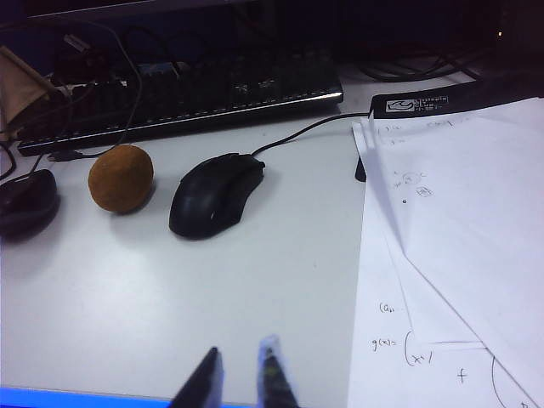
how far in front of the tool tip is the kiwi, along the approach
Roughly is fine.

25 cm

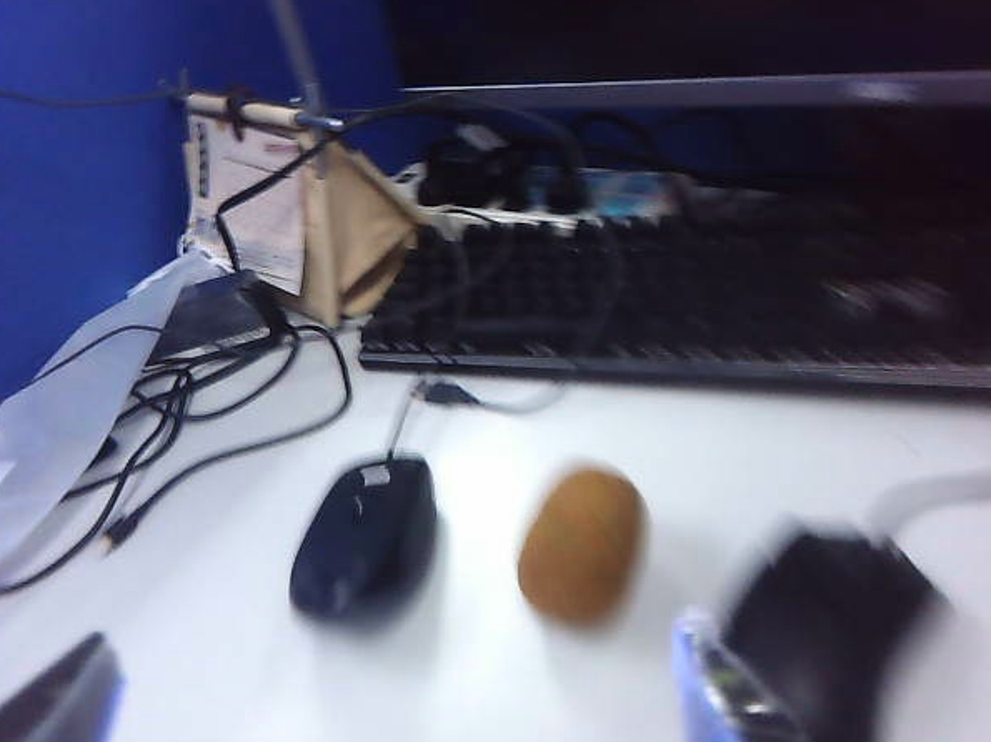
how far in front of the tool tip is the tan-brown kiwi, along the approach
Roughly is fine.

16 cm

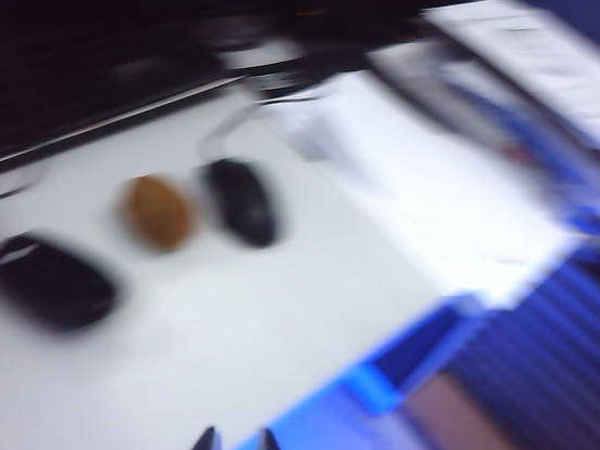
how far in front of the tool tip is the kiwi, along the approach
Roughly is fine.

30 cm

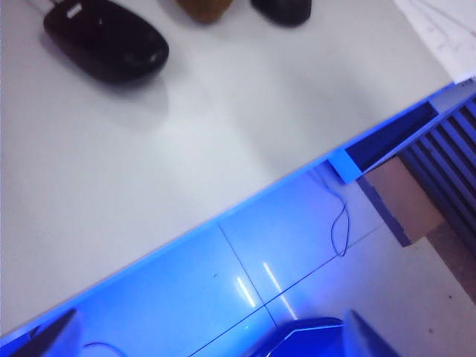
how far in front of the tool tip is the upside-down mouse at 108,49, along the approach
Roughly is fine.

21 cm

